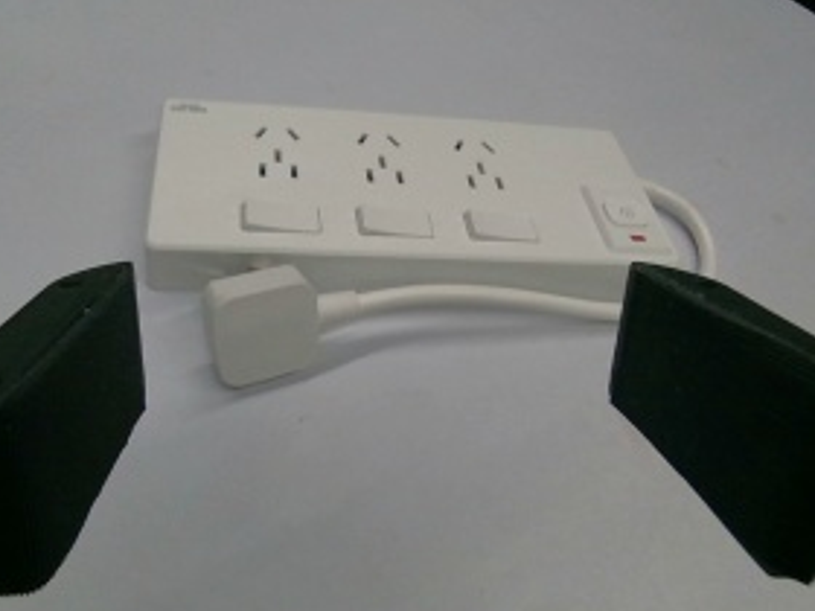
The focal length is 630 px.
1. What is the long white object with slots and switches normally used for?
It is used to power several electrical devices from one wall outlet.
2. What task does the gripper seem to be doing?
Reaching for the plug
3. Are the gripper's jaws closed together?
No, the jaws are wide apart.
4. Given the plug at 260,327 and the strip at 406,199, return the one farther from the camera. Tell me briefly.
the strip
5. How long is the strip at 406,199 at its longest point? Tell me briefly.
0.204 metres end to end.
